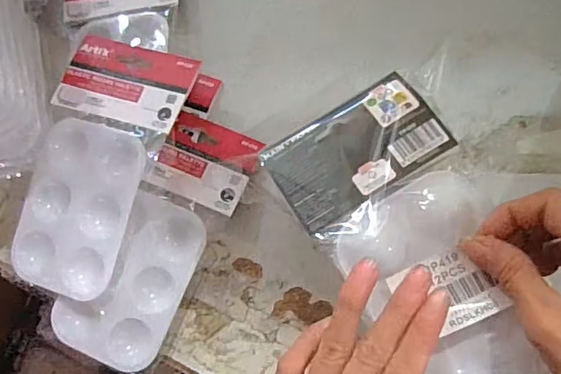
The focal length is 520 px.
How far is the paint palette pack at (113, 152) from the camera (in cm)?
38.3
